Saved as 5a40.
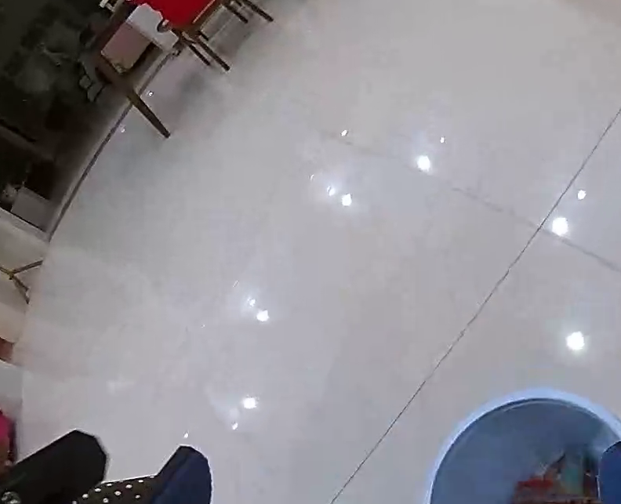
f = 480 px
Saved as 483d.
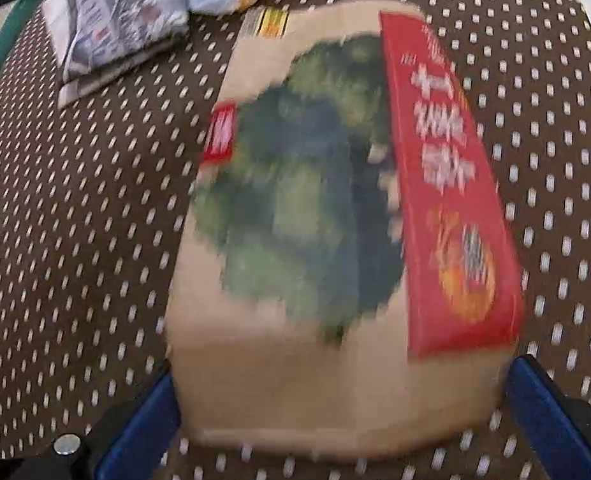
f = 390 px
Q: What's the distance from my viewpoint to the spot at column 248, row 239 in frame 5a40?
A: 1.57 m
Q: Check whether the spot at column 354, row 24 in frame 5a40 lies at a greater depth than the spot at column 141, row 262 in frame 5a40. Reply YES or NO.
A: NO
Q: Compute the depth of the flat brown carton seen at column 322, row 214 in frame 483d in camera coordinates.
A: 0.11 m
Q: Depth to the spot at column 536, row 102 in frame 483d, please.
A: 0.13 m
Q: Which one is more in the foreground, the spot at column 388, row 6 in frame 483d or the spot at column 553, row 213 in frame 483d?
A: the spot at column 553, row 213 in frame 483d
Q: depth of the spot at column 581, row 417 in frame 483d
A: 0.06 m
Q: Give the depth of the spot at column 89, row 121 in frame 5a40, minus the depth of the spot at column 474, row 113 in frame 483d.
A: 4.83 m
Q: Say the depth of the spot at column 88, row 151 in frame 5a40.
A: 4.55 m
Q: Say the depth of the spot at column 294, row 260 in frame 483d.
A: 0.11 m
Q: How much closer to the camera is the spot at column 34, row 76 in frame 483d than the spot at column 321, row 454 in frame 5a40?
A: 0.74 m
